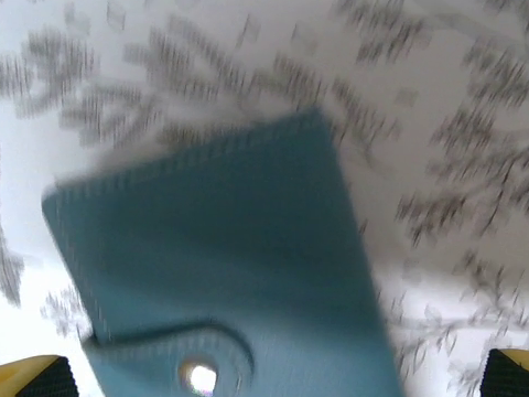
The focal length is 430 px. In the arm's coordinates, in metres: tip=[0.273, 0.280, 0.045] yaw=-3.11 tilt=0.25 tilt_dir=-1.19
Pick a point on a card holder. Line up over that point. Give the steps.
Card holder: at (215, 257)
Spot straight below the gripper: (283, 335)
Gap right in the image ≈ -0.016 m
Gap up in the image ≈ 0.022 m
Image right, in the arm's axes = (cos(yaw), sin(yaw)) = (cos(-3.11), sin(-3.11)) = (-1.000, -0.032)
Image up, in the arm's axes = (-sin(yaw), cos(yaw)) = (0.032, -1.000)
Move = gap right * image right + gap up * image up = -0.016 * (-1.000, -0.032) + 0.022 * (0.032, -1.000) = (0.017, -0.021) m
New position = tip + move = (0.273, 0.280) + (0.017, -0.021) = (0.290, 0.259) m
Length of the move = sqrt(0.017^2 + (-0.021)^2) = 0.027 m
Lined up before the move (within 0.02 m)? 0.027 >= 0.02, so no
